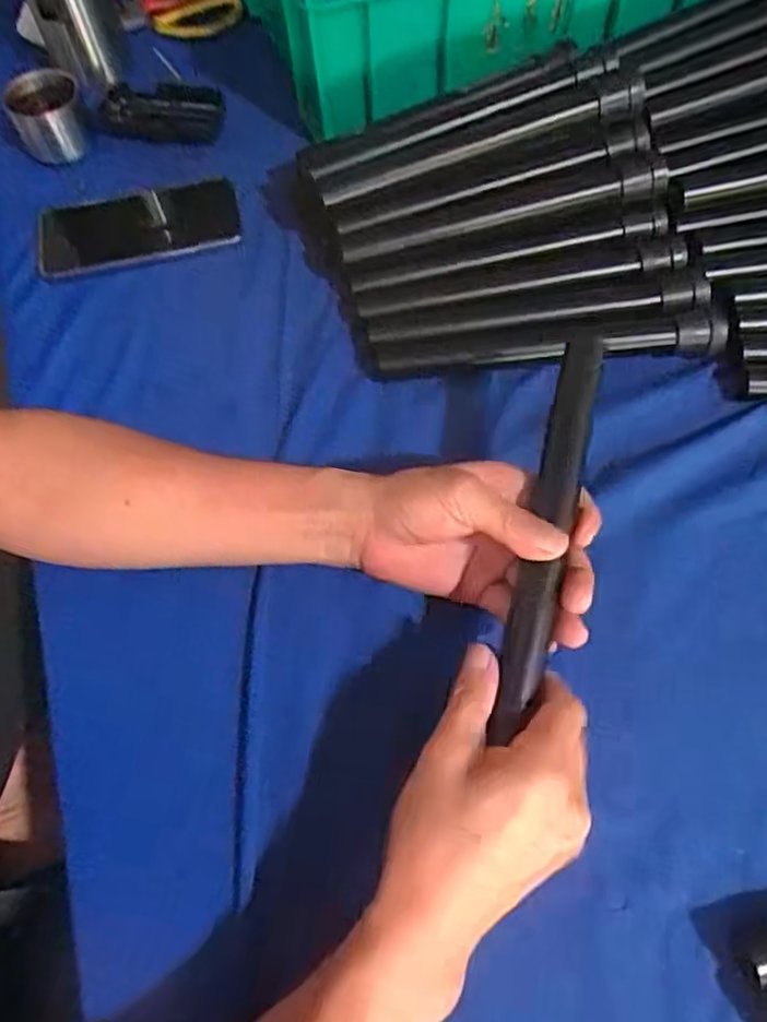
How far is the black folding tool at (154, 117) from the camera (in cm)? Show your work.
Edge pixels: (98, 109), (224, 115)
Real span across the view ≈ 11.6 cm
Span in pixels = √((224 - 98)² + (115 - 109)²) = 126 px
Focal length ≈ 720 px
Depth = focal length · real span / span in pixels = 720 · 11.6 / 126 = 66.3 cm
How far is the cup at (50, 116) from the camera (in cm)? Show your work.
Edge pixels: (46, 68), (46, 165)
Real span across the view ≈ 8.3 cm
Span in pixels = 165 - 68 = 97 px
Depth = focal length · real span / span in pixels = 720 · 8.3 / 97 = 61.6 cm
